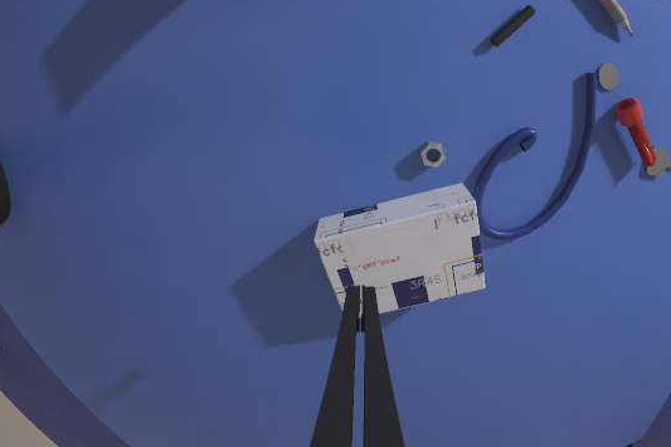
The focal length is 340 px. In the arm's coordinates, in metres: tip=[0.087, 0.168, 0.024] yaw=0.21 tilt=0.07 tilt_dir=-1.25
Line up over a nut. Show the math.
Nut: at (437, 159)
Spot straight below the gripper: (361, 230)
Error right in the image: about 0.043 m
Error up in the image: about 0.034 m
Image right, in the arm's axes = (cos(yaw), sin(yaw)) = (cos(0.21), sin(0.21)) = (0.978, 0.208)
Image up, in the arm's axes = (-sin(yaw), cos(yaw)) = (-0.208, 0.978)
Move = error right * image right + error up * image up = 0.043 * (0.978, 0.208) + 0.034 * (-0.208, 0.978) = (0.035, 0.042) m
Target = tip + move = (0.087, 0.168) + (0.035, 0.042) = (0.122, 0.210) m
Length of the move = sqrt(0.035^2 + 0.042^2) = 0.055 m
Lined up already (within 0.02 m)? 0.055 >= 0.02, so no
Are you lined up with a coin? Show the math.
Coin: at (607, 76)
Spot straight below the gripper: (361, 230)
Error right in the image: about 0.155 m
Error up in the image: about 0.098 m
Image right, in the arm's axes = (cos(yaw), sin(yaw)) = (cos(0.21), sin(0.21)) = (0.978, 0.208)
Image up, in the arm's axes = (-sin(yaw), cos(yaw)) = (-0.208, 0.978)
Move = error right * image right + error up * image up = 0.155 * (0.978, 0.208) + 0.098 * (-0.208, 0.978) = (0.131, 0.128) m
Target = tip + move = (0.087, 0.168) + (0.131, 0.128) = (0.218, 0.296) m
Length of the move = sqrt(0.131^2 + 0.128^2) = 0.183 m
Lined up (within 0.02 m)? 0.183 >= 0.02, so no
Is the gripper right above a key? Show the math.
Key: at (661, 163)
Spot straight below the gripper: (361, 230)
Error right in the image: about 0.227 m
Error up in the image: about 0.047 m
Image right, in the arm's axes = (cos(yaw), sin(yaw)) = (cos(0.21), sin(0.21)) = (0.978, 0.208)
Image up, in the arm's axes = (-sin(yaw), cos(yaw)) = (-0.208, 0.978)
Move = error right * image right + error up * image up = 0.227 * (0.978, 0.208) + 0.047 * (-0.208, 0.978) = (0.212, 0.093) m
Target = tip + move = (0.087, 0.168) + (0.212, 0.093) = (0.299, 0.261) m
Length of the move = sqrt(0.212^2 + 0.093^2) = 0.232 m
Lined up (within 0.02 m)? 0.232 >= 0.02, so no
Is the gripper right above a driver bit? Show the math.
Driver bit: at (513, 25)
Spot straight below the gripper: (361, 230)
Error right in the image: about 0.081 m
Error up in the image: about 0.115 m
Image right, in the arm's axes = (cos(yaw), sin(yaw)) = (cos(0.21), sin(0.21)) = (0.978, 0.208)
Image up, in the arm's axes = (-sin(yaw), cos(yaw)) = (-0.208, 0.978)
Move = error right * image right + error up * image up = 0.081 * (0.978, 0.208) + 0.115 * (-0.208, 0.978) = (0.055, 0.129) m
Target = tip + move = (0.087, 0.168) + (0.055, 0.129) = (0.142, 0.297) m
Length of the move = sqrt(0.055^2 + 0.129^2) = 0.140 m
Lined up (within 0.02 m)? 0.140 >= 0.02, so no
